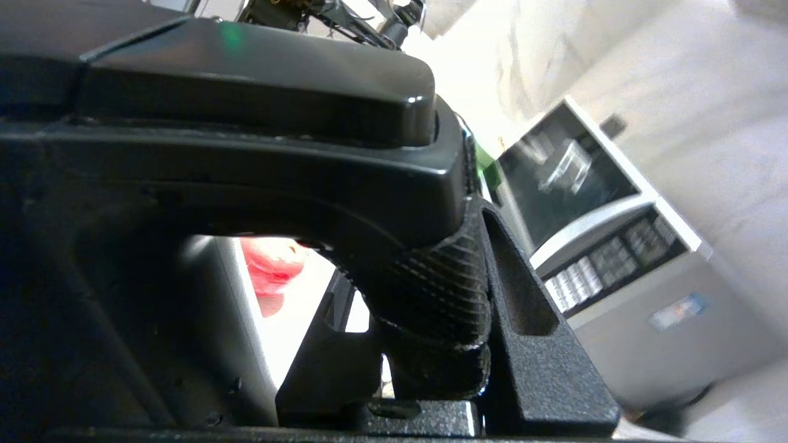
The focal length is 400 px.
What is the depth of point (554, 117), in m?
0.86
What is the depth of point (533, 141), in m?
0.89
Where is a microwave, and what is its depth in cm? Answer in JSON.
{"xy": [652, 297], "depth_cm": 53.9}
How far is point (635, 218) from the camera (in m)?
0.57
